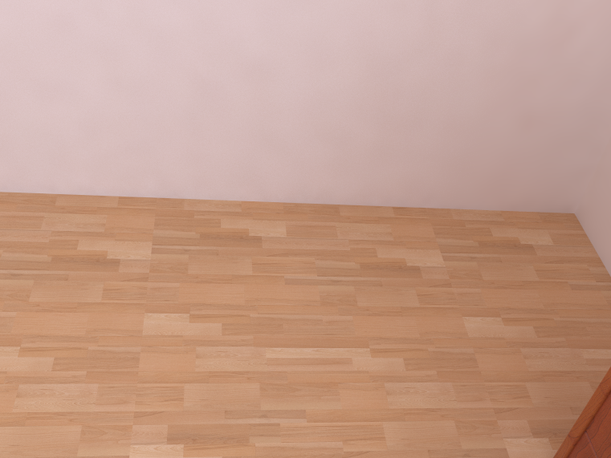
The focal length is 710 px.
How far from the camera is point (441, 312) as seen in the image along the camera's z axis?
6.11ft

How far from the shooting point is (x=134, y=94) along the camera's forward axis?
73.1 inches

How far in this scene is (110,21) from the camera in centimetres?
172

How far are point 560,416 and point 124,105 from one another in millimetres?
1334

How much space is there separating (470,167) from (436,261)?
315mm

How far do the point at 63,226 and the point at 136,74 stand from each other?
0.47m

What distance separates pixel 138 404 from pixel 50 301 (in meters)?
0.38

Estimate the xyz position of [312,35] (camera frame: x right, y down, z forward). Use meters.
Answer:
(0.02, -0.48, 1.79)

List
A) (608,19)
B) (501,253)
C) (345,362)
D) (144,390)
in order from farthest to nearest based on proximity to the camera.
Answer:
(501,253)
(608,19)
(345,362)
(144,390)

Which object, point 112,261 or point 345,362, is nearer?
point 345,362

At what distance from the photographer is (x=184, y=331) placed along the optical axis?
1714mm

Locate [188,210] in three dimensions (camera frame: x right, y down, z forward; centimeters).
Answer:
(-34, -5, 206)

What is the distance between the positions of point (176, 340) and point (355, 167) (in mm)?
740

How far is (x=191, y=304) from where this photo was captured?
5.85 feet

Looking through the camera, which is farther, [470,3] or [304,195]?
[304,195]

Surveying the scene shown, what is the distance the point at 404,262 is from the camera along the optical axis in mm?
1995

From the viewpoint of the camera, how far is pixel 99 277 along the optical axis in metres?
1.82

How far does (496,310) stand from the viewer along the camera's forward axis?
1.89 m

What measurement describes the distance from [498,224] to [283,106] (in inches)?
30.2

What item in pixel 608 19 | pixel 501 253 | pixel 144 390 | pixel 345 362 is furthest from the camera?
pixel 501 253

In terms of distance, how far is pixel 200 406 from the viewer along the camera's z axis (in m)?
1.56

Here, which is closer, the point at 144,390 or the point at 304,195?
the point at 144,390

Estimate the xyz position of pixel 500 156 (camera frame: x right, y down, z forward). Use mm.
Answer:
(576, -213, 2096)
